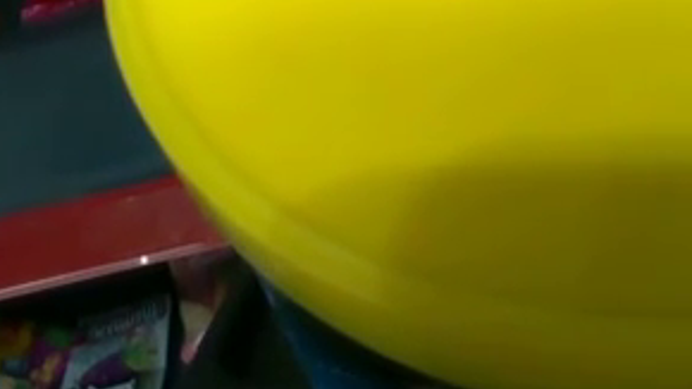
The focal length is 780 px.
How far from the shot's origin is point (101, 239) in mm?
367

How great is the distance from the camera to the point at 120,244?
14.43 inches

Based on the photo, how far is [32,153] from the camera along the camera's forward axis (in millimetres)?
398

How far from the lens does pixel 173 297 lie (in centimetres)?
83.4

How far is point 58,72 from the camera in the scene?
1.478ft

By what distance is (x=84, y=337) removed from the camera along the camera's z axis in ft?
2.729

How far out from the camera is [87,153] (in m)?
0.388

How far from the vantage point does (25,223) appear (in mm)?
369

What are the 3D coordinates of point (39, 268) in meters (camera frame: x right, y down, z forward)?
(-0.139, 0.034, 0.373)

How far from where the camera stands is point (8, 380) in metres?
0.806
